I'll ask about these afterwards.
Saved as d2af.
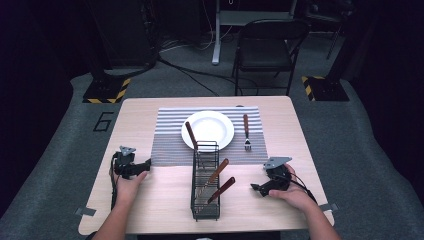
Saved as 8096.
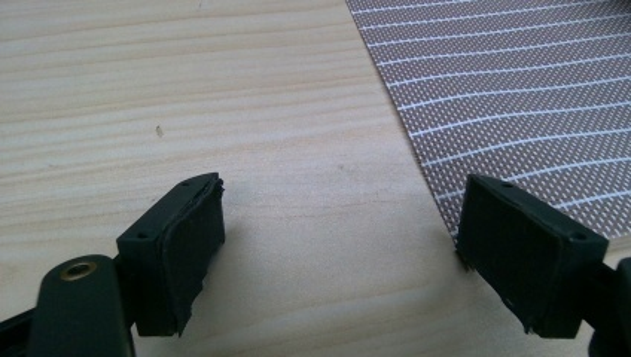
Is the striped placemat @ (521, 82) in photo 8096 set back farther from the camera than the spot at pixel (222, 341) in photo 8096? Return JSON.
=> {"value": true}
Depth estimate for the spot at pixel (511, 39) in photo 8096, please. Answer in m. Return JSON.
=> {"value_m": 0.149}
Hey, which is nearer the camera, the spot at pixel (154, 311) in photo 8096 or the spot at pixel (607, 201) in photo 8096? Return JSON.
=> {"value": "spot at pixel (154, 311) in photo 8096"}
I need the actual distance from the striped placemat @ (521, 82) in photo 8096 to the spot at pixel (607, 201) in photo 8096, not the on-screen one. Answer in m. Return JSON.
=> {"value_m": 0.057}
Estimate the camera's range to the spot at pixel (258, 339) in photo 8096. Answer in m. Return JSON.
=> {"value_m": 0.089}
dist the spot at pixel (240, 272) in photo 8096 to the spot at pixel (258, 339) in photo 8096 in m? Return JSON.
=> {"value_m": 0.020}
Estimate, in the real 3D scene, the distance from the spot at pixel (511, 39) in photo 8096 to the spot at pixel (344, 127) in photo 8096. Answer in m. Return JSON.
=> {"value_m": 0.095}
